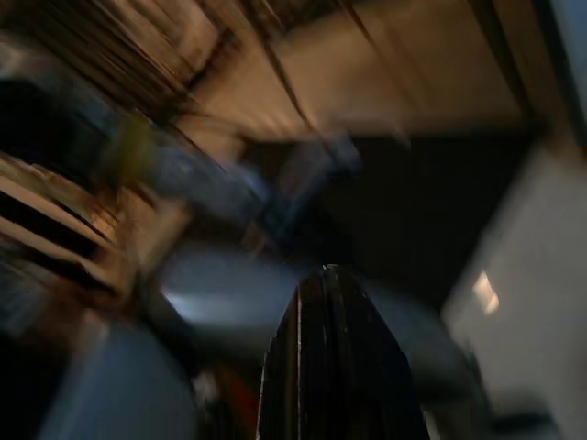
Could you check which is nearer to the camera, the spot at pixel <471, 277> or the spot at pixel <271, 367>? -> The spot at pixel <271, 367>.
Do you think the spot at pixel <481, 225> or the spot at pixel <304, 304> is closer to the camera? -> The spot at pixel <304, 304>.
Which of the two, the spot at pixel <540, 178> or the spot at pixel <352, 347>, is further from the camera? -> The spot at pixel <540, 178>.
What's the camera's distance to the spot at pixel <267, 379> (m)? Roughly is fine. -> 0.07 m.
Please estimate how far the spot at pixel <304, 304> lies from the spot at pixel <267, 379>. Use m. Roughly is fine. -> 0.02 m.
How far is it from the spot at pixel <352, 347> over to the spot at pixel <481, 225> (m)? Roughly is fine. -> 0.93 m.
